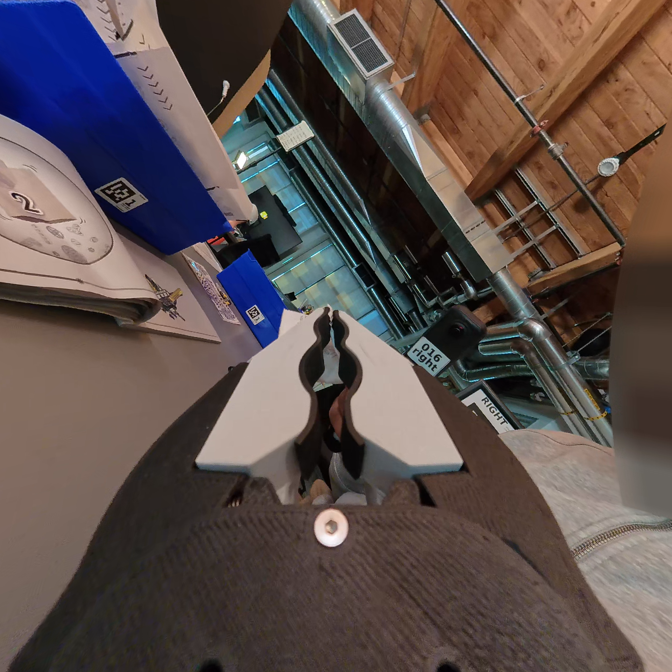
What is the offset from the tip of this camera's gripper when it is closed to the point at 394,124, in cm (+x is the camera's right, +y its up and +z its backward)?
(58.3, 209.4, -265.3)

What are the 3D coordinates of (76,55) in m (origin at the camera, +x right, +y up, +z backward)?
(-0.164, 0.177, -0.177)

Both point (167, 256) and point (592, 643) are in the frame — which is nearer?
point (592, 643)

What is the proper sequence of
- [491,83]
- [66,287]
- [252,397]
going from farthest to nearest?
1. [491,83]
2. [66,287]
3. [252,397]

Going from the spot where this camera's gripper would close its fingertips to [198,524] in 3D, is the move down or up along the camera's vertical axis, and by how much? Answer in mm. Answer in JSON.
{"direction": "down", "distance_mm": 48}

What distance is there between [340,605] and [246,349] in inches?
20.10

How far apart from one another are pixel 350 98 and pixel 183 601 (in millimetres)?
4067

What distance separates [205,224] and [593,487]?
1.722 feet

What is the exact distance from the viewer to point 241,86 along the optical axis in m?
0.487

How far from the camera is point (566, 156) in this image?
2.389 meters

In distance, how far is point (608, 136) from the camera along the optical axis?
2.088m

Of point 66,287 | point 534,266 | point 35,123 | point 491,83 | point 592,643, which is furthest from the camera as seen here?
point 534,266

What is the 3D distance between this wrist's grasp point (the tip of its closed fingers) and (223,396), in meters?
0.084

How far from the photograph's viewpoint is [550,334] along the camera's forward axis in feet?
8.072

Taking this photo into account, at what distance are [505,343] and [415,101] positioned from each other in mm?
2837

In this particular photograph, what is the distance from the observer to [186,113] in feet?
0.806

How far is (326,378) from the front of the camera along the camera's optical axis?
173 mm

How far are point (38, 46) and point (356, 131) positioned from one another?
5.189m

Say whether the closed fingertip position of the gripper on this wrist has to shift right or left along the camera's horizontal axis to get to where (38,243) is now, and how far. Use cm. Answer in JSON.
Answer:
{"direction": "left", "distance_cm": 15.5}

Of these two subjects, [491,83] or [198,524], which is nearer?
[198,524]

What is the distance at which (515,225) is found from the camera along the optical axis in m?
3.208

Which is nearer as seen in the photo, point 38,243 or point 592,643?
point 592,643

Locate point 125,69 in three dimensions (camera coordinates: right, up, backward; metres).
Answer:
(-0.154, 0.196, -0.207)

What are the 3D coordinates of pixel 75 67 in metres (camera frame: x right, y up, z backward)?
(-0.169, 0.174, -0.183)

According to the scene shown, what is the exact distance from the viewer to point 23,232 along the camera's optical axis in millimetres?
143

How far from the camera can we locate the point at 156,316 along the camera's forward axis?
25.9 cm

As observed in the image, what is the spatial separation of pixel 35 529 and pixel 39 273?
113 mm
